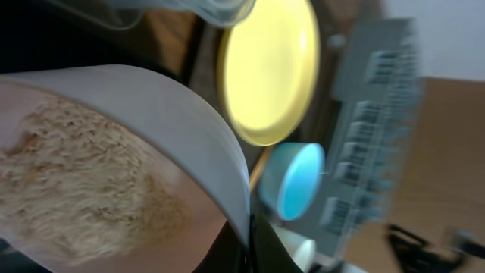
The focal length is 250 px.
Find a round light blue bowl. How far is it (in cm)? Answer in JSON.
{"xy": [293, 188], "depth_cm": 40.8}
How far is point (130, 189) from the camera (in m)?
0.131
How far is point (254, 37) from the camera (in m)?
0.269
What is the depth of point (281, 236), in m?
0.343
